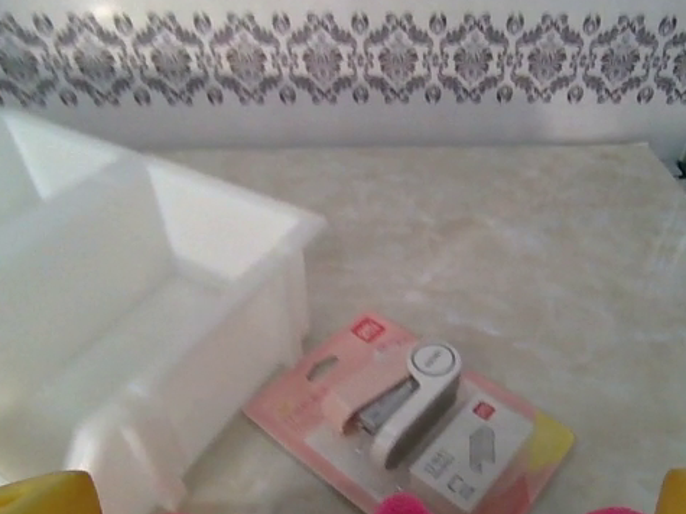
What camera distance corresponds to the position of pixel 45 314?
0.959 ft

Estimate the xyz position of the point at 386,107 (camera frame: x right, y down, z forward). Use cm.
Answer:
(3.7, -12.5, 48.1)

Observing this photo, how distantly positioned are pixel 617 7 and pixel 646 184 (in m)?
0.14

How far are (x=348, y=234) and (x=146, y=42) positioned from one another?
0.736 feet

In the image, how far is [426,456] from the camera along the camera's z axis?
23.9 cm

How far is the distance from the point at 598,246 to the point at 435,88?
18.8 cm

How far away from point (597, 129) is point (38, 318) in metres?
0.45

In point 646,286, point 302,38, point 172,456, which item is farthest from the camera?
point 302,38

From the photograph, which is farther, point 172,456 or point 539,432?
point 539,432

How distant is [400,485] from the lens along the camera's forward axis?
9.50 inches

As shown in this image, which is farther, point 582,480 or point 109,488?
point 582,480

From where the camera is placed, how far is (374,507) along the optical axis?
0.24 m

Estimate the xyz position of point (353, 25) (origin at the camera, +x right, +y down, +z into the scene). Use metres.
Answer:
(0.008, -0.177, 0.442)

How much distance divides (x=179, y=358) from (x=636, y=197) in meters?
0.36

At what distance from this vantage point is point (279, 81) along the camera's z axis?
0.47 m

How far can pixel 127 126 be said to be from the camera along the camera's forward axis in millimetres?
497

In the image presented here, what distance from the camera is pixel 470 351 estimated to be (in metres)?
0.31

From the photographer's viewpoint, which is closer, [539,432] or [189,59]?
[539,432]

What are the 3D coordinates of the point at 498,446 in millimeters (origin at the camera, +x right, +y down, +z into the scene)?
(68, 83, 242)

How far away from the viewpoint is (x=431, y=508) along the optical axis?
9.18 inches

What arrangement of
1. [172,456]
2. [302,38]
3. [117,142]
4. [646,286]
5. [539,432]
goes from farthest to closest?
[117,142], [302,38], [646,286], [539,432], [172,456]

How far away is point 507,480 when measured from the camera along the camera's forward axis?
0.24 meters

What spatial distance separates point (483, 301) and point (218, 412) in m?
0.17
